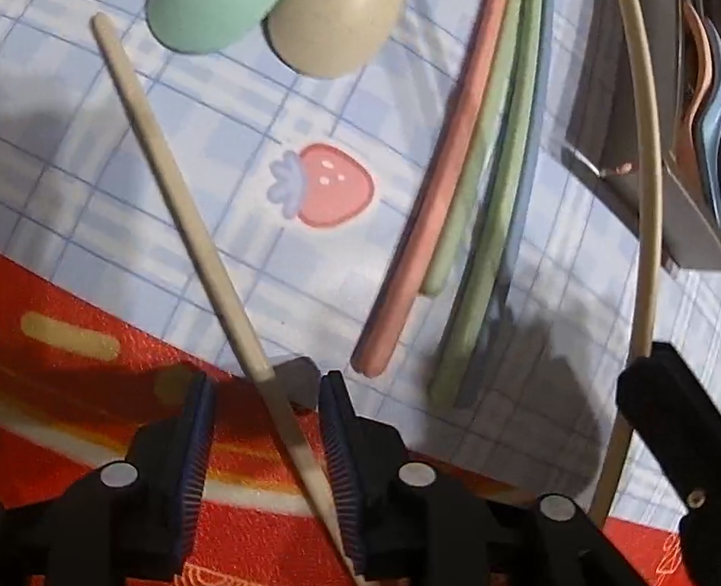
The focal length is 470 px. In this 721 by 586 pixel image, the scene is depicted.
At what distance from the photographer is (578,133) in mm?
165

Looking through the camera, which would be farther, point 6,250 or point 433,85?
point 433,85

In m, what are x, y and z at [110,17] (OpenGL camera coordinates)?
(-0.068, 0.080, -0.104)

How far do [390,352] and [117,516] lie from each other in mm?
89

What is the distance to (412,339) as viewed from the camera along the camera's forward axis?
0.470 feet

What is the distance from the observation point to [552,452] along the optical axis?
0.562 ft

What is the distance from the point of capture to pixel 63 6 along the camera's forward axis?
9.8cm

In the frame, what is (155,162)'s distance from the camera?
0.371 ft

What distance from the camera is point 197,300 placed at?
120 mm

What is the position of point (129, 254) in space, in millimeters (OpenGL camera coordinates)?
(-61, 10, -113)

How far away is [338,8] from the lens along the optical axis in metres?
0.115

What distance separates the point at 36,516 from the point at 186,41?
12.1cm

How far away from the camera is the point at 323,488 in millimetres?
136

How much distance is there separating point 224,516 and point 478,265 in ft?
0.362

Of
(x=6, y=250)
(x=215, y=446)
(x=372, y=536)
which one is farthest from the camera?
(x=215, y=446)

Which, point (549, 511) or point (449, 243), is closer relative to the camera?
point (549, 511)

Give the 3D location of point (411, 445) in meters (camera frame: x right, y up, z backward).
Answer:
(0.018, -0.049, -0.147)

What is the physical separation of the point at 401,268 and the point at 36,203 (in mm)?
105

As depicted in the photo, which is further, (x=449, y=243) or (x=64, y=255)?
(x=449, y=243)

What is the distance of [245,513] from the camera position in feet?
0.426

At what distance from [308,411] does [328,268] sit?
4.2 centimetres

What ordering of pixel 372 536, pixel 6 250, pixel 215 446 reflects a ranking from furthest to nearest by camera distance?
pixel 215 446 > pixel 6 250 > pixel 372 536

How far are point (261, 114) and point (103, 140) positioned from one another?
0.147ft
